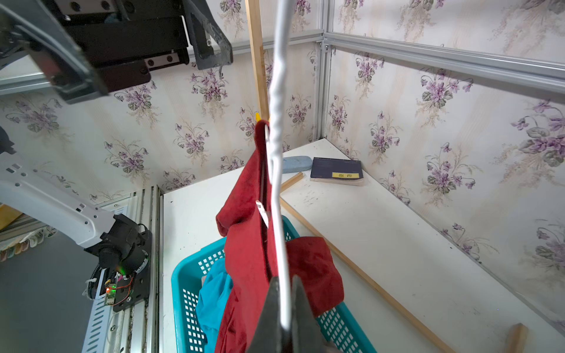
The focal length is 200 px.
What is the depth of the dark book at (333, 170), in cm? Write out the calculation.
Actual span ≈ 18.4 cm
Edge pixels: (311, 168), (362, 173)
Apparent span = √((362 - 311)² + (173 - 168)²) = 51 px
Depth = focal length × actual span / apparent span = 200 × 18.4 / 51 = 72.2 cm
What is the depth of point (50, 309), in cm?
45.7
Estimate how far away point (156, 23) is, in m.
0.182
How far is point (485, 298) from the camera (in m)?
0.429
